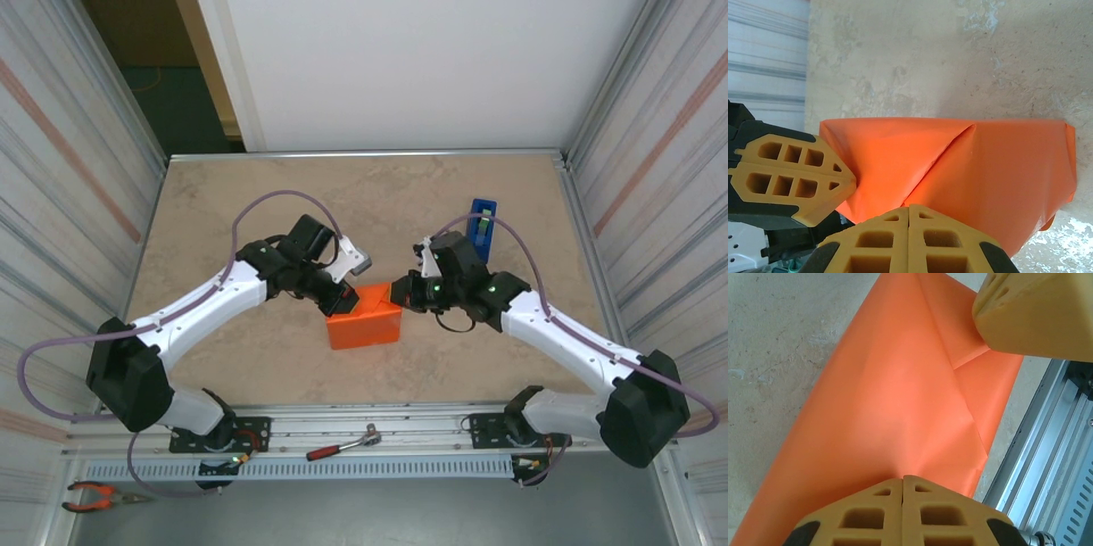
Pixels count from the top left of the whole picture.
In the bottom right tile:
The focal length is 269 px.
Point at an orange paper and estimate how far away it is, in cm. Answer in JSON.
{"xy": [910, 385], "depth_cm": 9.4}
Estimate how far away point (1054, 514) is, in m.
0.310
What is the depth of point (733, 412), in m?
0.207
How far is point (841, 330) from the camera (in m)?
0.244
